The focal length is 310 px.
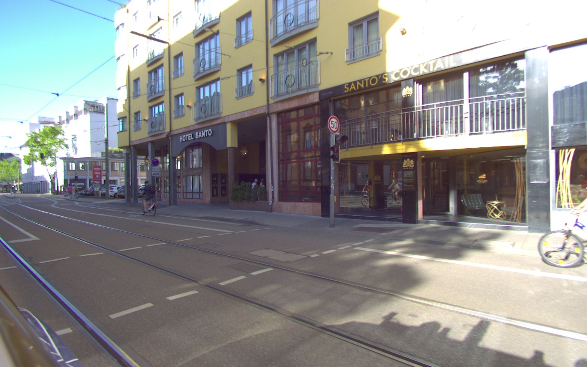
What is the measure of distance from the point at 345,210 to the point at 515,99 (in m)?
6.89

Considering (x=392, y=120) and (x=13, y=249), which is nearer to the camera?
(x=13, y=249)

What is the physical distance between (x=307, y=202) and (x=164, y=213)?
9.22 metres

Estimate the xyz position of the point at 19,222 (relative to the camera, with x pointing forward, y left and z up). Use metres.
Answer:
(14.00, 12.37, -1.77)

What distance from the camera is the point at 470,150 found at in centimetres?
1073

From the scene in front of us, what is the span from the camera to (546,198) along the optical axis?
8156 millimetres

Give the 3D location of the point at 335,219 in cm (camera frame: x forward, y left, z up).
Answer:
(1238, -190, -146)

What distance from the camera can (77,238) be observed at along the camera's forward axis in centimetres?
929

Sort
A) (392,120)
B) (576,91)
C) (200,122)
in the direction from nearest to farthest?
(576,91)
(392,120)
(200,122)

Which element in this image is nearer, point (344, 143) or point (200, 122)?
point (344, 143)

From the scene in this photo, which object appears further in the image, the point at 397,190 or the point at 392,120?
the point at 397,190

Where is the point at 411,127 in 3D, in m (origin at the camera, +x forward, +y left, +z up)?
(10.00, -4.00, 1.75)

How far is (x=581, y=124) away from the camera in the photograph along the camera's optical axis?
773 cm

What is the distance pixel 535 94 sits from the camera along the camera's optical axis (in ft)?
27.0

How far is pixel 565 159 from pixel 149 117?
985 inches

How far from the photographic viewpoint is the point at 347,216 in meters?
12.3

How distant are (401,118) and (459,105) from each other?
6.14ft

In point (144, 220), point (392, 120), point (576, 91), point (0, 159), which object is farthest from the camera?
point (0, 159)

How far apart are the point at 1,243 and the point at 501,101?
1451cm

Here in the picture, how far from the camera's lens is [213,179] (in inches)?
945

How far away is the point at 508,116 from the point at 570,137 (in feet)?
4.92

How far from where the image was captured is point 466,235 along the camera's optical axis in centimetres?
821

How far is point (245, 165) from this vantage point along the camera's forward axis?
87.1 feet
